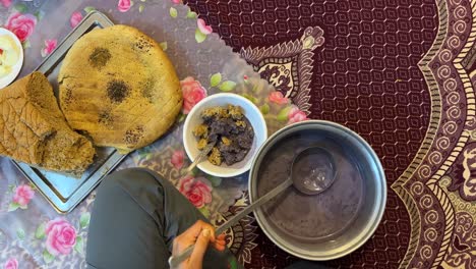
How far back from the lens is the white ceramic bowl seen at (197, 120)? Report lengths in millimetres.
1304 mm
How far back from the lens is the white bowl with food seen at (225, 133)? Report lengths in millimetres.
1295 mm
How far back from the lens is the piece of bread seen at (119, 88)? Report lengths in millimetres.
1292 mm
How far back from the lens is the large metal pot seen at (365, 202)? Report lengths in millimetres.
1246 mm
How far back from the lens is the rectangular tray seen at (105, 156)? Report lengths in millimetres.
1341 mm
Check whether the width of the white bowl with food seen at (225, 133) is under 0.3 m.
Yes
